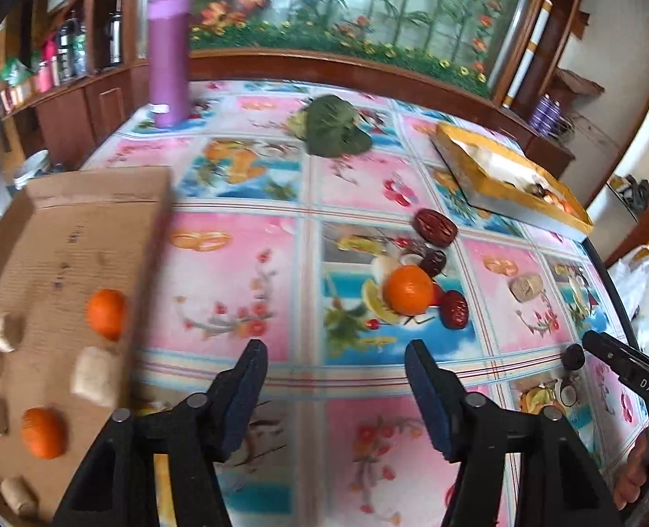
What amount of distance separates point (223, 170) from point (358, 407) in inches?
10.05

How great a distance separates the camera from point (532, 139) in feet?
3.378

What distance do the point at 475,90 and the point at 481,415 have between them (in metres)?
1.504

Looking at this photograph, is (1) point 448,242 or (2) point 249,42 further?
(2) point 249,42

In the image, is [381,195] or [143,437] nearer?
[143,437]

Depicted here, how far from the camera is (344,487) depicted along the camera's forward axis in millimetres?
117

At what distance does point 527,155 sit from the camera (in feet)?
3.594

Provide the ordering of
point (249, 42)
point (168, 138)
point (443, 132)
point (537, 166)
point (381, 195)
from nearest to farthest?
point (381, 195) < point (168, 138) < point (443, 132) < point (537, 166) < point (249, 42)

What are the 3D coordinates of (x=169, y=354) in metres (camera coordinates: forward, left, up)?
(0.150, 0.098, -0.056)

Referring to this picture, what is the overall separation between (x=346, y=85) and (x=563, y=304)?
3.787 ft

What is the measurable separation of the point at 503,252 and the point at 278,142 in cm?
30.0

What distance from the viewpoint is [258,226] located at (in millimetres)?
227

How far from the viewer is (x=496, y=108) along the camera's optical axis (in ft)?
3.424

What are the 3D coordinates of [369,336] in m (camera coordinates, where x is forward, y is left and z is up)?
(0.182, -0.030, -0.049)

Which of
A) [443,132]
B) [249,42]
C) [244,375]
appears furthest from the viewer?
[249,42]

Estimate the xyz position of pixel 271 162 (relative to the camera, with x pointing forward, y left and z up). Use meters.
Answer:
(0.293, 0.060, 0.112)

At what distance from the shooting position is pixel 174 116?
0.322m

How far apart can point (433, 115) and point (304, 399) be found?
0.535 metres

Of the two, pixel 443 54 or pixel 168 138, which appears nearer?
pixel 168 138

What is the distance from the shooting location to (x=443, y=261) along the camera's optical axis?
0.206 metres

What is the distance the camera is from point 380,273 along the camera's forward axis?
21.7cm

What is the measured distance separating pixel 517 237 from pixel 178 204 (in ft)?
1.269

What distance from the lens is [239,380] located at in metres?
0.084
